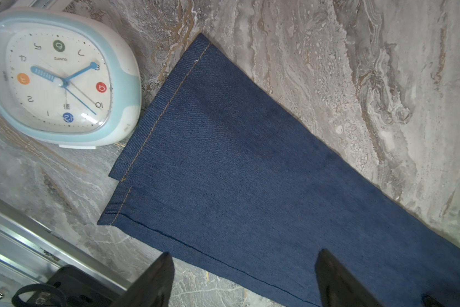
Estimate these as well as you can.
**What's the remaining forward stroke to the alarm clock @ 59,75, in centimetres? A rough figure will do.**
10 cm

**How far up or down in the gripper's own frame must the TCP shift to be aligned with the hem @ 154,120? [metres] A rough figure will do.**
0.03 m up

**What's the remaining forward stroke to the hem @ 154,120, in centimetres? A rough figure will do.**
13 cm

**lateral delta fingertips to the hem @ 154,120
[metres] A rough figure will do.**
0.09 m to the left

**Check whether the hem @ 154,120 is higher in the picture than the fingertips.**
yes

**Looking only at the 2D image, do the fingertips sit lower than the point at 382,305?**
no

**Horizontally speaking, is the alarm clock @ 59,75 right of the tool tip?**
no

